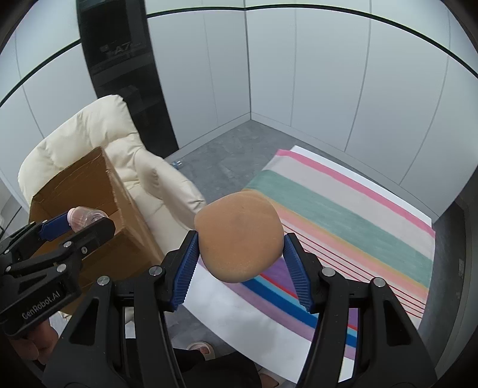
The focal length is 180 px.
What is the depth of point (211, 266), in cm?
10.1
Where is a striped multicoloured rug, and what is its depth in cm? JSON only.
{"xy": [343, 217], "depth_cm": 38.3}
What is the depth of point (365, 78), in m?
0.705
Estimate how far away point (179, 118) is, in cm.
112.4
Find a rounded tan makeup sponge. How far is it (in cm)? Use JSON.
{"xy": [239, 235], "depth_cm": 10.7}
